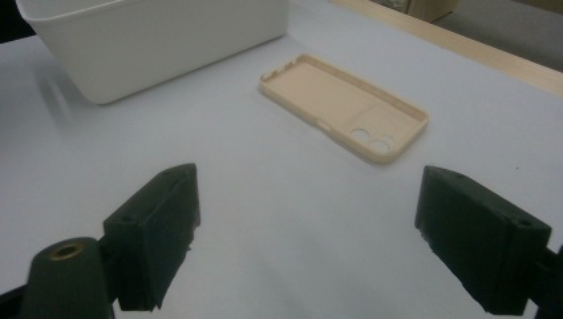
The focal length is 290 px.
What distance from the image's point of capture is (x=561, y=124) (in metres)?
0.273

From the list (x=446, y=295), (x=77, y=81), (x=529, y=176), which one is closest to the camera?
(x=446, y=295)

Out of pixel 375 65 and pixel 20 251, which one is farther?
pixel 375 65

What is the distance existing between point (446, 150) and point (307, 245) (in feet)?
0.506

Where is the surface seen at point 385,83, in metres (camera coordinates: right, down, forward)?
(0.117, -0.085, 0.322)

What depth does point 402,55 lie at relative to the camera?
359 mm

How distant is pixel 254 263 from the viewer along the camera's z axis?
0.194 metres

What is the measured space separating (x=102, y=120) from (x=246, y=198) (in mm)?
180

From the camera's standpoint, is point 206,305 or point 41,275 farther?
point 206,305

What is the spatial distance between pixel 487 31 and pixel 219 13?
2088 mm

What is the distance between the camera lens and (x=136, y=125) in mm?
285

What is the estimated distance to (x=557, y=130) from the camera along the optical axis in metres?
0.267

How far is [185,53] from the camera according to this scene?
32.0 centimetres

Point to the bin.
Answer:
[160, 40]

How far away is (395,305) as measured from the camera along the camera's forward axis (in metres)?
0.175

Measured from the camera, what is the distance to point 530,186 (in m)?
0.227

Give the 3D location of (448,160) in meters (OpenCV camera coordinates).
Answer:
(0.144, 0.001, 0.248)

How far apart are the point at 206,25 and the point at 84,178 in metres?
0.197
